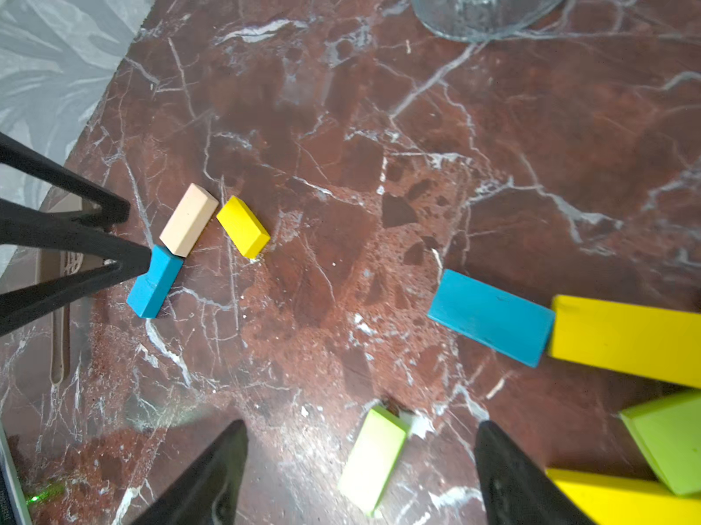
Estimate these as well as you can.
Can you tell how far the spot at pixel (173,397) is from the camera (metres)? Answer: 0.263 meters
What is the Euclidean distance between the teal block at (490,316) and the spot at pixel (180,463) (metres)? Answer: 0.265 meters
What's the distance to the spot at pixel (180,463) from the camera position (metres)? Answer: 0.246 meters
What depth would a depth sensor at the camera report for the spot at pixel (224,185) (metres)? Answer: 0.287 meters
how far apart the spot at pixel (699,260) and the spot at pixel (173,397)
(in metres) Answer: 0.367 meters
